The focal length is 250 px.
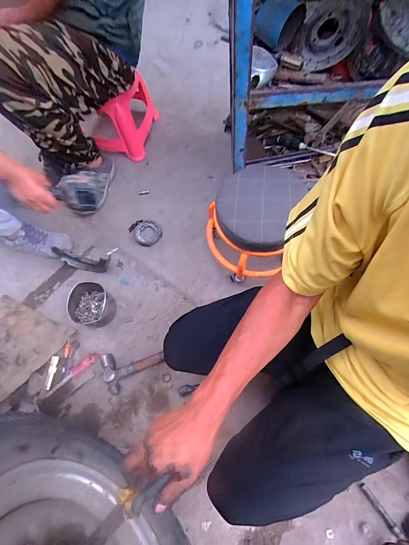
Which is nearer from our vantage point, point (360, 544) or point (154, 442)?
point (154, 442)

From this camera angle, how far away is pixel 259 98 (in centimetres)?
66.9

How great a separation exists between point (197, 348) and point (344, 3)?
0.930 metres

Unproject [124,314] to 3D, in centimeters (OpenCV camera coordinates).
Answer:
(-27.2, 15.0, 86.2)

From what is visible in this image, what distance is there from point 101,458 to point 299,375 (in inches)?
17.36

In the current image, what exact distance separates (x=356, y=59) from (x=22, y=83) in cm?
80.0

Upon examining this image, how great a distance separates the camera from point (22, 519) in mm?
331

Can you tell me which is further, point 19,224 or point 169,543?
point 19,224

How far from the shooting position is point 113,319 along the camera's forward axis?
855 millimetres

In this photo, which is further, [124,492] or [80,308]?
[80,308]

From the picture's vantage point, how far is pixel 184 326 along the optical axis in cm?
65.7

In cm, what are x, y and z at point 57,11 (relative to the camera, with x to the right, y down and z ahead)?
(-35.7, -62.7, 69.8)

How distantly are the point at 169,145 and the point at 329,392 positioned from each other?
1089mm

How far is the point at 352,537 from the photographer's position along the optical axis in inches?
23.05

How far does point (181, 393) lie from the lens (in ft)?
2.424

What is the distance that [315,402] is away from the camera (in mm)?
479

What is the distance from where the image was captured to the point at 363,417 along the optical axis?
439 millimetres

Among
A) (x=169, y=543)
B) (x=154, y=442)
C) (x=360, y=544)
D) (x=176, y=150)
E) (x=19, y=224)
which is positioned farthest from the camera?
(x=176, y=150)

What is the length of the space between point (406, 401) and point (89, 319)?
0.817 m

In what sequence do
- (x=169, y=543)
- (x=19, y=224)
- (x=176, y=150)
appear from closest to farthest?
1. (x=169, y=543)
2. (x=19, y=224)
3. (x=176, y=150)

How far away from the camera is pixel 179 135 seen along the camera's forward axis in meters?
1.189

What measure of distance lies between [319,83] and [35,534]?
3.386 feet

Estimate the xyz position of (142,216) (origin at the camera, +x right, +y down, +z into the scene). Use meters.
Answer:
(-0.234, -0.202, 1.005)
